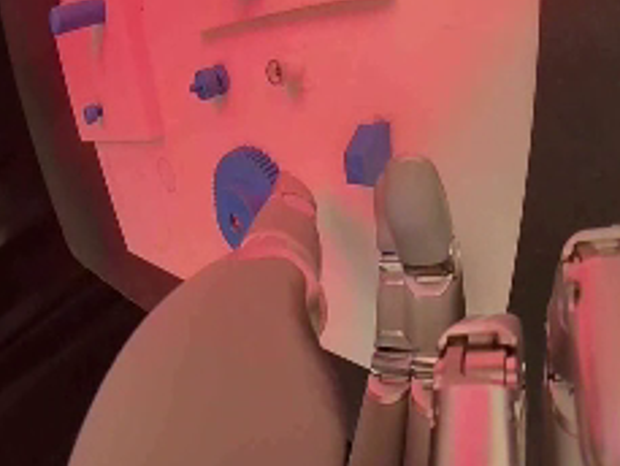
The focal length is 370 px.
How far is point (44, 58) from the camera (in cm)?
31.2
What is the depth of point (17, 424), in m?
0.642
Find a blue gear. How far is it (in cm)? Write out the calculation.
Position in the image: (247, 174)
Opposite edges: (216, 224), (261, 150)
Size in pixels = sqrt((261 - 216)^2 + (224 - 150)^2) = 87 px
Physical size ≈ 4.7 cm
Depth = focal length * physical size / size in pixels = 370 * 4.7 / 87 = 20.0 cm
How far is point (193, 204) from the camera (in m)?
0.245
